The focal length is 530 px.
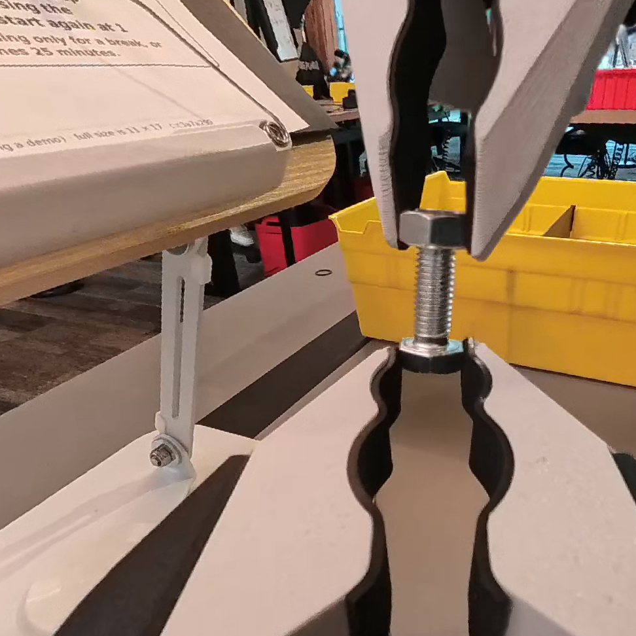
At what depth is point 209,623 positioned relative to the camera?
0.065 m

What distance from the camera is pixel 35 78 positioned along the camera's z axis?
7.82 inches

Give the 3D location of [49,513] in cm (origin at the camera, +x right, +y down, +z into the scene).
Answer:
(-13.5, 10.7, 30.2)

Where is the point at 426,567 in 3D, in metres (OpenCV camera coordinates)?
(0.051, 0.117, 0.225)

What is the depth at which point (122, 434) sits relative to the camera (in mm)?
371

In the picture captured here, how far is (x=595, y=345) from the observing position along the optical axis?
0.334 m

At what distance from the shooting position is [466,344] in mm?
129

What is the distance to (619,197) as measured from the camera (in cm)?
46.6

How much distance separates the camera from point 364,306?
1.453 feet

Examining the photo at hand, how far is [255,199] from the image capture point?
0.230 m

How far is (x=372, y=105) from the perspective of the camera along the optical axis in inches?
5.19
